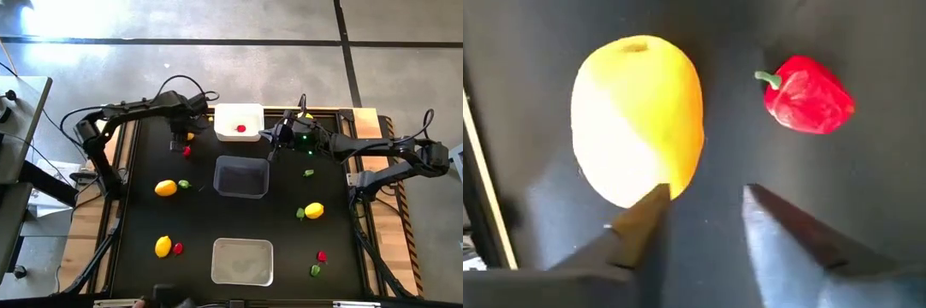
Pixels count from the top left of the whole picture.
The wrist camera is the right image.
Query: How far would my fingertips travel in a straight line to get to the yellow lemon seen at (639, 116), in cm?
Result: 4
